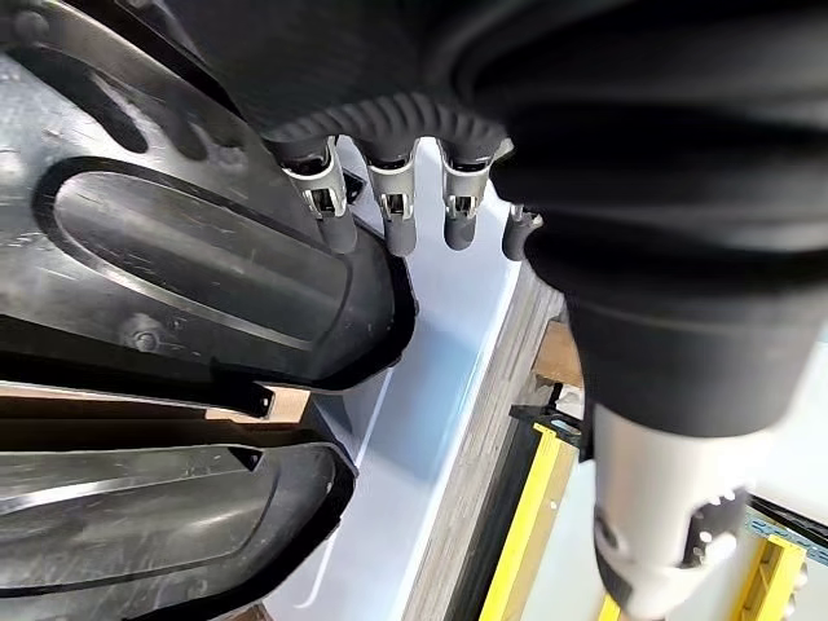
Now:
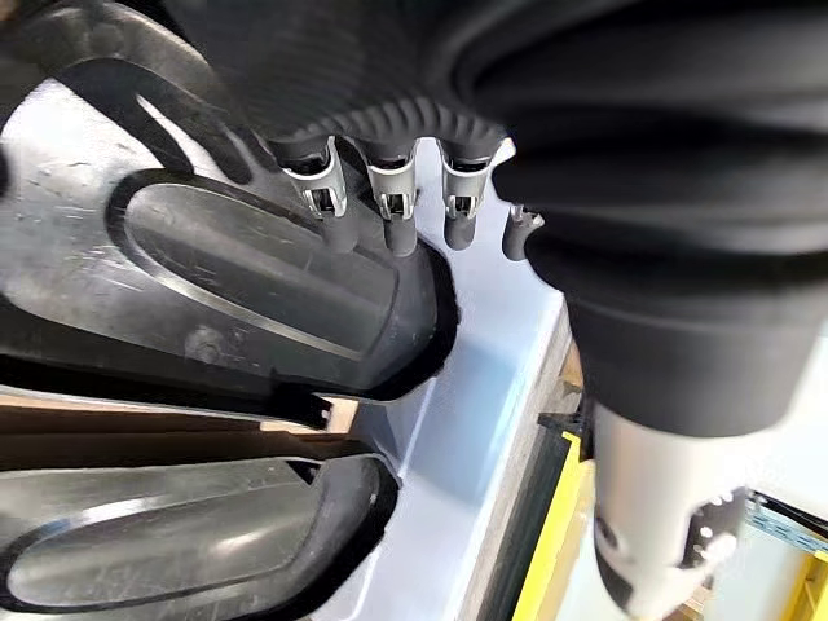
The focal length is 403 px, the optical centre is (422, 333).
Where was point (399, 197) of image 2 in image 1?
on the gripper
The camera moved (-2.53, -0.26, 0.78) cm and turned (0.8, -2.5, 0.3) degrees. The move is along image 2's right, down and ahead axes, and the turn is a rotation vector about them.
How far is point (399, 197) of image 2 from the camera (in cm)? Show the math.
In image 1: it moves with the camera, so can't triangulate
Estimated depth ≈ 15.6 cm
